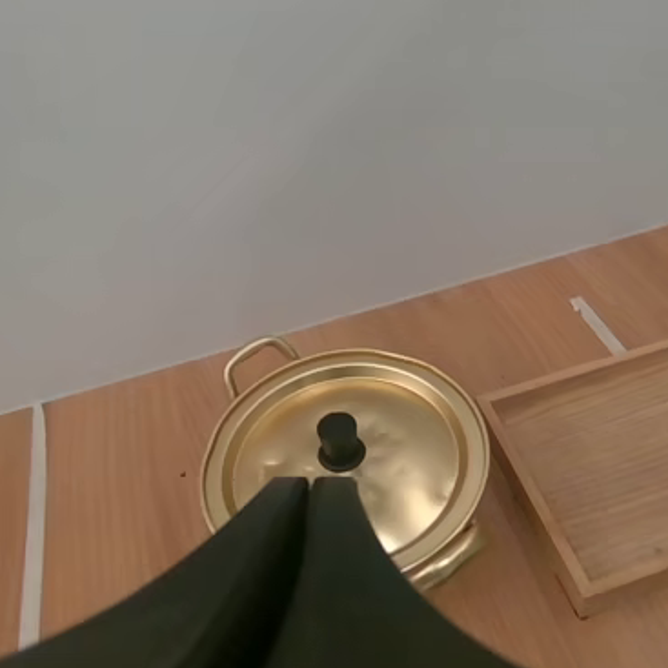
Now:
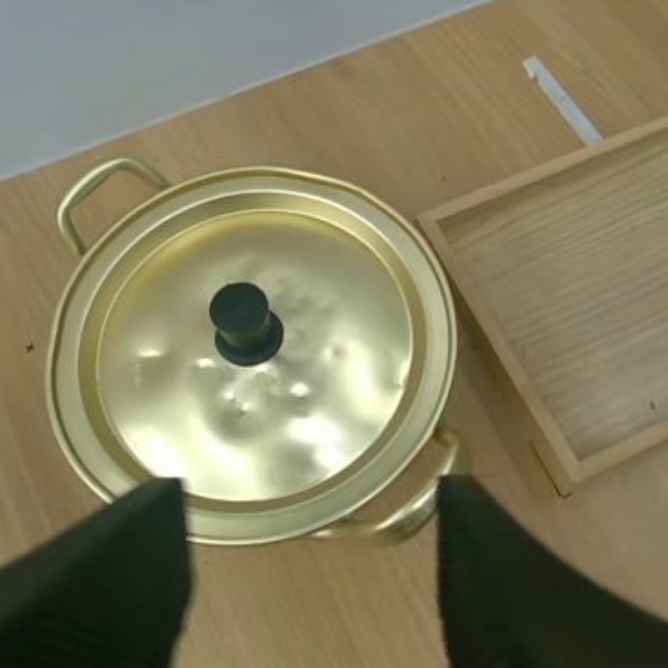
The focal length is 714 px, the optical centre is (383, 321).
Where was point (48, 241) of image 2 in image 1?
[208, 404]
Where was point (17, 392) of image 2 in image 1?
[169, 504]
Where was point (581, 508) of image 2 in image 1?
[596, 630]
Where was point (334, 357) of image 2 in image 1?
[399, 474]
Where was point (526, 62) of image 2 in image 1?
[573, 300]
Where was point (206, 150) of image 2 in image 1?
[328, 350]
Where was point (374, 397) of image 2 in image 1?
[425, 504]
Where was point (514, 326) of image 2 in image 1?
[547, 483]
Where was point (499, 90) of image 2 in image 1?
[550, 318]
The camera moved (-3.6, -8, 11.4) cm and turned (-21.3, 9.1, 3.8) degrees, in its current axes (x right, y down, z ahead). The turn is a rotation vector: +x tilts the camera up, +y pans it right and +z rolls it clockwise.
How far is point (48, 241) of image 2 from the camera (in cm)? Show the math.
In image 1: (208, 404)
Lens distortion: small
Corrected for the turn = (208, 404) rotated by (21.3, -9.1, -3.8) degrees = (72, 148)
Shift in y = 148 - 241 = -93 px
Pixels from centre = 148 - 321 = -173 px
Depth = (focal length * move down - pixels from centre * move ahead) / shift = (714 * (-8) - (-173) * 11.4) / (-93) = (-5712 - (-1972.2)) / (-93) = -3739.8 / (-93) = 40.2 cm
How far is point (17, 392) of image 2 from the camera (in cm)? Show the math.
In image 1: (169, 504)
Lens distortion: small
Corrected for the turn = (169, 504) rotated by (21.3, -9.1, -3.8) degrees = (50, 255)
Shift in y = 255 - 392 = -137 px
Pixels from centre = 255 - 321 = -66 px
Depth = (focal length * move down - pixels from centre * move ahead) / shift = (714 * (-8) - (-66) * 11.4) / (-137) = (-5712 - (-752.4)) / (-137) = -4959.6 / (-137) = 36.2 cm
